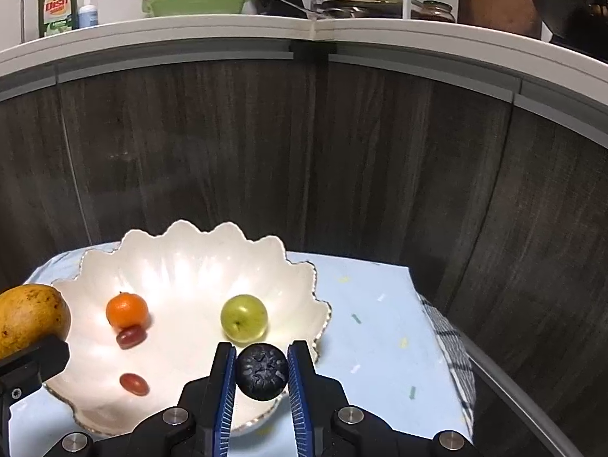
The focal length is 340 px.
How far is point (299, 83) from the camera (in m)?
0.550
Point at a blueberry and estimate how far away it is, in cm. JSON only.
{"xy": [262, 372], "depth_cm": 10.5}
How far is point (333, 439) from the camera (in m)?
0.070
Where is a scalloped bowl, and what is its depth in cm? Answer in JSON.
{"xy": [202, 259], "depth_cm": 41.0}
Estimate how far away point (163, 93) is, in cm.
46.2
